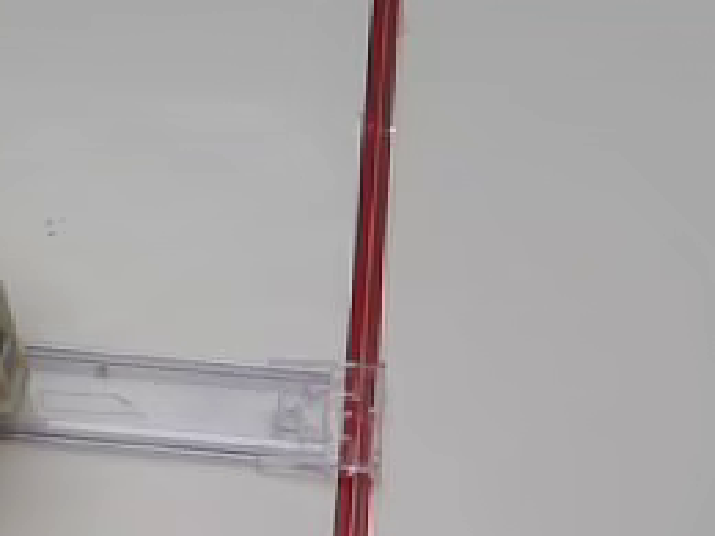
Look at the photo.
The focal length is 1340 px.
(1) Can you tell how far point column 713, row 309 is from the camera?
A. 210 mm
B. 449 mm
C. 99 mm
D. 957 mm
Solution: B
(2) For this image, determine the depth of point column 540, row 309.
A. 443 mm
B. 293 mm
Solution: A
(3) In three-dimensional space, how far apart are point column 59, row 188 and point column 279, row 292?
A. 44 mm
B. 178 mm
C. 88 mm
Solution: C
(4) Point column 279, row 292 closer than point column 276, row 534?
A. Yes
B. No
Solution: B
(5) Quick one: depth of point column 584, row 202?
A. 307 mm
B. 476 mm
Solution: B
